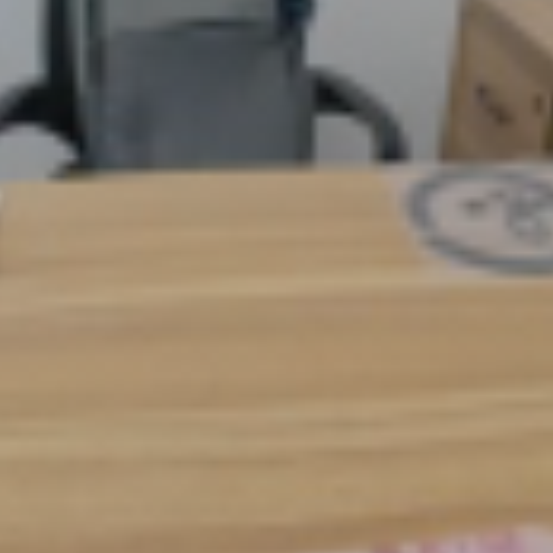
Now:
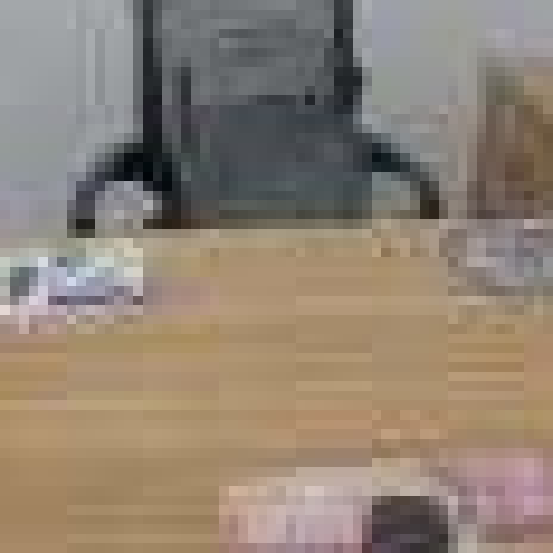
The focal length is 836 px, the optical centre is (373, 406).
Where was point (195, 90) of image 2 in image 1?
[107, 14]
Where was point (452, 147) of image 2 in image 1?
[420, 87]
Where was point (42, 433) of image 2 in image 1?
out of view
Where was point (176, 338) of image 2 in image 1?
[9, 337]
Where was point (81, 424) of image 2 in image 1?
out of view
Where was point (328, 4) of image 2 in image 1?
out of view
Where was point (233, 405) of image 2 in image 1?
[77, 450]
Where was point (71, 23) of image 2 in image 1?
out of view
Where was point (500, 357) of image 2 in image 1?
[498, 366]
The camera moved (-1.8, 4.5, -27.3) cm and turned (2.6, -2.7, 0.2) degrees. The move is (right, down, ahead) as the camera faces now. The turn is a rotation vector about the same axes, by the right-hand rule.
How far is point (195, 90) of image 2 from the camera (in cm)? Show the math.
Same point in image 1: (107, 14)
Lens distortion: too large to triangulate
Depth ≈ 138.6 cm
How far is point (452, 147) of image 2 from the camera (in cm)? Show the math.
Same point in image 1: (420, 87)
Lens distortion: too large to triangulate
Depth ≈ 205.4 cm
